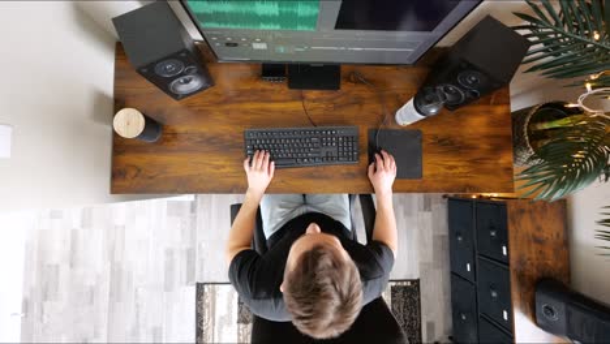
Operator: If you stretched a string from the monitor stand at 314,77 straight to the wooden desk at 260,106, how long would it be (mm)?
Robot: 243 mm.
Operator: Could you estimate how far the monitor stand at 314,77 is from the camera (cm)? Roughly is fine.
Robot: 156 cm.
